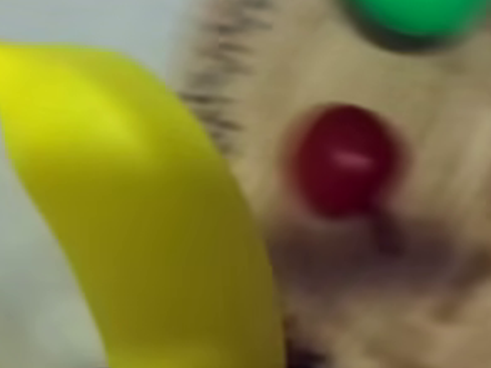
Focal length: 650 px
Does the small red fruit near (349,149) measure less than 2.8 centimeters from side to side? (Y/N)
N
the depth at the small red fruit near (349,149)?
27.1 centimeters
